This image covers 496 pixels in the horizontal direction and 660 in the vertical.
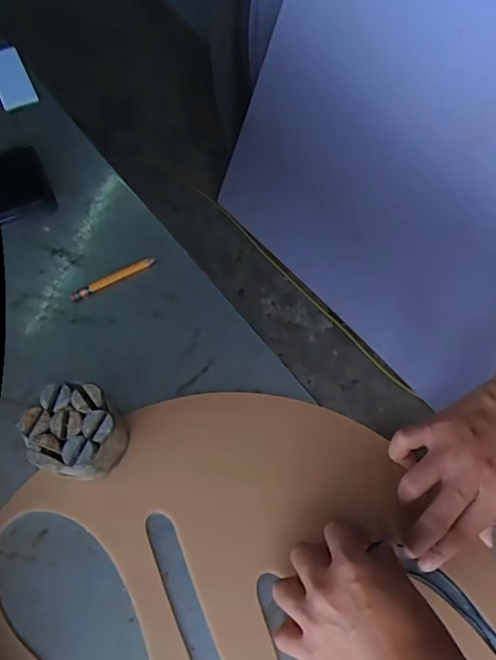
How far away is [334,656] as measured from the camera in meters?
0.33

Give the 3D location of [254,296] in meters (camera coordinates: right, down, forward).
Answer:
(0.016, -0.084, 1.359)

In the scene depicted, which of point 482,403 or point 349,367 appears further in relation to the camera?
point 349,367

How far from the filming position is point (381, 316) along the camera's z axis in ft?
4.45

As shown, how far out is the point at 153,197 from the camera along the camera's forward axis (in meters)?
1.40

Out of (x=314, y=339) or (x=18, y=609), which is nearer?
(x=18, y=609)

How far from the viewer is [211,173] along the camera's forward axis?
1478 mm

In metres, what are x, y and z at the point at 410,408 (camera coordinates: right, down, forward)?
(0.374, 0.182, 1.224)

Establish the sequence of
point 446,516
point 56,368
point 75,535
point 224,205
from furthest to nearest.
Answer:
point 224,205 → point 56,368 → point 75,535 → point 446,516

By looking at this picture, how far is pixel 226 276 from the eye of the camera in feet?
4.53

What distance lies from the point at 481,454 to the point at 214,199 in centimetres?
117.9

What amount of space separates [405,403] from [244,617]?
2.980ft

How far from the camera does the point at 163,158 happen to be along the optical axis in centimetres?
146.6

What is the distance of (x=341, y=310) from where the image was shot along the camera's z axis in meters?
1.36

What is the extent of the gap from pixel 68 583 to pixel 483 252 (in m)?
1.09

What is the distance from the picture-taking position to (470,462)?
387 millimetres

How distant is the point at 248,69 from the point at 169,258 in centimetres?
110.1

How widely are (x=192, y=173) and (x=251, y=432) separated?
114.0 cm

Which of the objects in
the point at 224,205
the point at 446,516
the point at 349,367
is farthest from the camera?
the point at 224,205

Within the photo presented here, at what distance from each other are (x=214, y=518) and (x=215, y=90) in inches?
53.13

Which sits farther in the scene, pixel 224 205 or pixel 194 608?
pixel 224 205

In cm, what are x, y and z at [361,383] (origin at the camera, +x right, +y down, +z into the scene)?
(26.7, 12.7, 126.1)

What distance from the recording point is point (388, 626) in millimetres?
321
